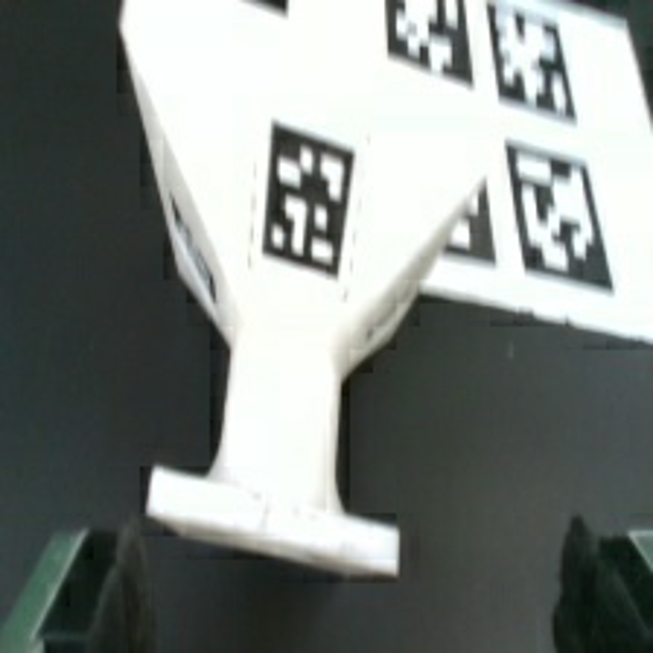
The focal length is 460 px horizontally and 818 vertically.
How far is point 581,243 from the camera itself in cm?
21.3

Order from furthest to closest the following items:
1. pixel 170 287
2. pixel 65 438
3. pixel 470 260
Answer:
pixel 470 260, pixel 170 287, pixel 65 438

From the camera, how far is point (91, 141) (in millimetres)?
182

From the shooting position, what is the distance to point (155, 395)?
159 millimetres

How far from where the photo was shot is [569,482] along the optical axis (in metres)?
0.179

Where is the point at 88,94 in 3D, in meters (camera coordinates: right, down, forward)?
(-0.098, -0.052, 0.187)

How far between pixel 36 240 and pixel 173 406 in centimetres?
6.2

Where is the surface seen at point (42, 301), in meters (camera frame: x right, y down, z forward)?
(-0.101, -0.004, 0.161)

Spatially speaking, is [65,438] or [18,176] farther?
[18,176]

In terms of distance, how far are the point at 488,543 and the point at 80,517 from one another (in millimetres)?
137

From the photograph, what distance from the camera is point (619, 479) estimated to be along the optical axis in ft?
0.601

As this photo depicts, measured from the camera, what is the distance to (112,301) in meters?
0.165

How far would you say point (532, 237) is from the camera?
0.683 ft

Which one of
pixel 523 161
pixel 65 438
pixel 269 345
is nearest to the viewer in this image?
pixel 269 345

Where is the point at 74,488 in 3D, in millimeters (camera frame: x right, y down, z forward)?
(-81, 30, 146)

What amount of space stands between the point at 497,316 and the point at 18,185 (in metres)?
0.189

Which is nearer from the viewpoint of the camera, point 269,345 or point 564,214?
point 269,345

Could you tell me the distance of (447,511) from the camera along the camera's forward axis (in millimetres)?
167

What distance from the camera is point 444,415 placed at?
0.580ft

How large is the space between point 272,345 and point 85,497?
71 millimetres

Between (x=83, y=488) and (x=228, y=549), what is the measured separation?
47 mm

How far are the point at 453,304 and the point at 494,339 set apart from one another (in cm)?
1.8

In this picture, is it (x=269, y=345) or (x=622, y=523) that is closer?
(x=269, y=345)
